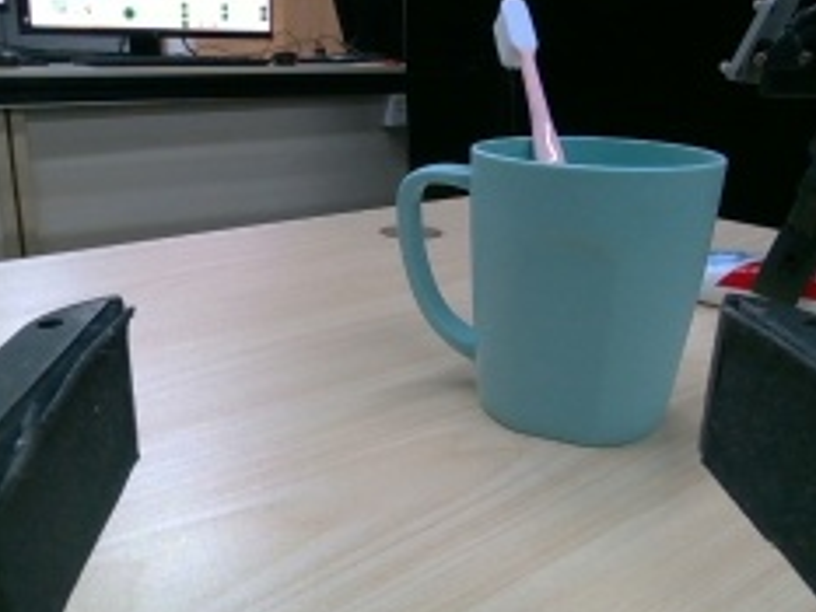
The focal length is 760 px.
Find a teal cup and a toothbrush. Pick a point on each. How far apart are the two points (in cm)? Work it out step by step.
Teal cup: at (593, 229), depth ~ 23.9 cm
Toothbrush: at (516, 36), depth ~ 32.1 cm
Gap in the image plane ~ 8.8 cm
Depth gap = 32.1 - 23.9 = 8.2 cm
Distance = sqrt(gap in the image plane**2 + depth gap**2) = sqrt(8.8**2 + 8.2**2) = 12.0 cm
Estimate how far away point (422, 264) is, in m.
0.313
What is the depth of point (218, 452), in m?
0.265
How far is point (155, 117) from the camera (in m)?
1.497
